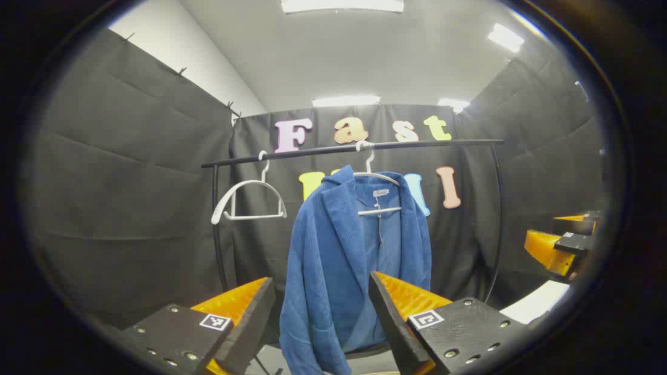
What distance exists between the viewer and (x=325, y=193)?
1.153 feet

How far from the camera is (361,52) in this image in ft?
6.460

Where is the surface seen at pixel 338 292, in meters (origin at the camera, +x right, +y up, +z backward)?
(0.016, -0.247, -0.345)

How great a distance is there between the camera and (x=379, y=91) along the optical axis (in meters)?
2.880

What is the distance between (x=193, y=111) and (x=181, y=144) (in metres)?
0.313

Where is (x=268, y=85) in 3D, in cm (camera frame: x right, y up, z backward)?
(-104.9, 192.5, -264.3)

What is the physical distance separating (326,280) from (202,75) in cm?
224.3

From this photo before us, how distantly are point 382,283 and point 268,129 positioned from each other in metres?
1.473

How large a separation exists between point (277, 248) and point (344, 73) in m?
2.822

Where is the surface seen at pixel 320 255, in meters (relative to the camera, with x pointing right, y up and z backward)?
(-0.022, -0.148, -0.345)

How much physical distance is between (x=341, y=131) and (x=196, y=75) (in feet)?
5.202

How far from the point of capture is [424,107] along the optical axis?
45.73 inches

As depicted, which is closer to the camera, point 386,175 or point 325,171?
point 386,175

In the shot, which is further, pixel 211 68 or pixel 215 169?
pixel 211 68

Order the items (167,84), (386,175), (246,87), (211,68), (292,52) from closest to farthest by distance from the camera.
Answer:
(386,175) → (167,84) → (211,68) → (292,52) → (246,87)

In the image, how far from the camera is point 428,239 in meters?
0.480

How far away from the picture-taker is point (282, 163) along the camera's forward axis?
4.029 ft

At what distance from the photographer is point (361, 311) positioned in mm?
348

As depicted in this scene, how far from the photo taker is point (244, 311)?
86 millimetres

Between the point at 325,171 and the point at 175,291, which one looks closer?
the point at 175,291

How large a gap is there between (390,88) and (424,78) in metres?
0.646

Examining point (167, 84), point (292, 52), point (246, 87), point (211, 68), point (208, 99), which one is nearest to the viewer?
point (167, 84)

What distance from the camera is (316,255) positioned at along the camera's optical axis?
328 millimetres
